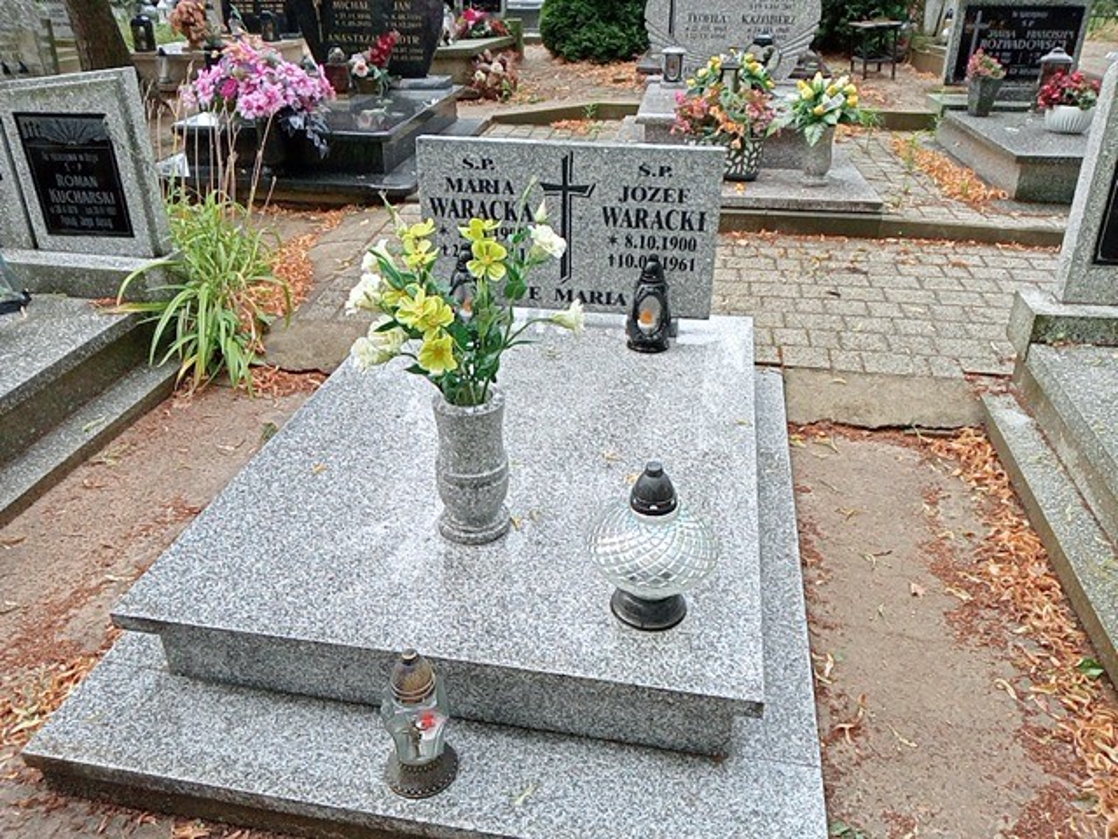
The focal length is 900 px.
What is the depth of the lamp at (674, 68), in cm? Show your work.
Edges: (674, 46), (672, 85)
Real size: about 24.2 cm
Apparent size = sqrt((674 - 672)^2 + (85 - 46)^2) = 39 px
Distance from the camera = focal length * real size / apparent size = 900 * 24.2 / 39 = 558.5 cm
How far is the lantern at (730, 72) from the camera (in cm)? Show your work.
Edges: (732, 52), (730, 90)
Real size: about 21.6 cm
Apparent size = sqrt((732 - 730)^2 + (90 - 52)^2) = 38 px
Distance from the camera = focal length * real size / apparent size = 900 * 21.6 / 38 = 511.6 cm
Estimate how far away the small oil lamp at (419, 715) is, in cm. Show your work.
Edges: (413, 649), (424, 798)
Real size: about 23.7 cm
Apparent size = sqrt((424 - 413)^2 + (798 - 649)^2) = 149 px
Distance from the camera = focal length * real size / apparent size = 900 * 23.7 / 149 = 143.2 cm
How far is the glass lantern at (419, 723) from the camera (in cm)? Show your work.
Edges: (410, 649), (422, 799)
Real size: about 23.9 cm
Apparent size = sqrt((422 - 410)^2 + (799 - 649)^2) = 150 px
Distance from the camera = focal length * real size / apparent size = 900 * 23.9 / 150 = 143.4 cm
